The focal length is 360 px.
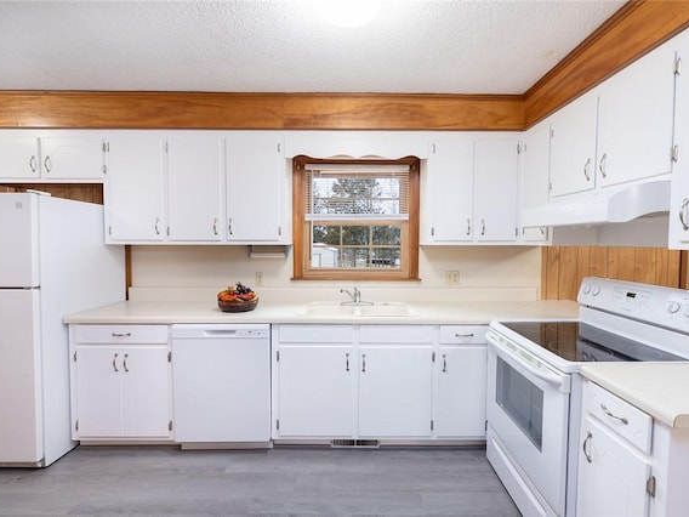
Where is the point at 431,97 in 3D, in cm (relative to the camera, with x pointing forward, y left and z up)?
(256, -62, 114)

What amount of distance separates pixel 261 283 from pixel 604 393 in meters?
2.32

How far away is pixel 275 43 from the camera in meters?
1.93

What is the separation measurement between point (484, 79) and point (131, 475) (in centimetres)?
326

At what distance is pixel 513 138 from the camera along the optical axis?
2.60 metres

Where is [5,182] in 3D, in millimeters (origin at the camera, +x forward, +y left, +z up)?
(2668, 2442, 547)

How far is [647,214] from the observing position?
1441 mm

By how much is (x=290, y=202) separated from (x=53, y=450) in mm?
2179

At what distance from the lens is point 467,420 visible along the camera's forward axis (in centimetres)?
230

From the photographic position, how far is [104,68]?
225 centimetres

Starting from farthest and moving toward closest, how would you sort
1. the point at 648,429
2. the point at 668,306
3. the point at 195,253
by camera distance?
1. the point at 195,253
2. the point at 668,306
3. the point at 648,429

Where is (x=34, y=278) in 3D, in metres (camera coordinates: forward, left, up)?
(2.09, 1.75, -0.11)

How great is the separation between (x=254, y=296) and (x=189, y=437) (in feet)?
3.16

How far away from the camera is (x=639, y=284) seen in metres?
1.75

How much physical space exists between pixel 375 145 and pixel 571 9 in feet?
4.28

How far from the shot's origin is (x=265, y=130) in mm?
2610

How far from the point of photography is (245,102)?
2581mm

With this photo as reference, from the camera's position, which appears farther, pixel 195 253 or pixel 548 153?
pixel 195 253

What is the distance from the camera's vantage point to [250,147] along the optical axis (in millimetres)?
2606

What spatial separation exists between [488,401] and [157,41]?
280 centimetres

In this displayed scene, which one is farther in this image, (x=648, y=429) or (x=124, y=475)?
(x=124, y=475)

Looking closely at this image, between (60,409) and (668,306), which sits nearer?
(668,306)

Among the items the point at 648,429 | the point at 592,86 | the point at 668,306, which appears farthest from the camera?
the point at 592,86
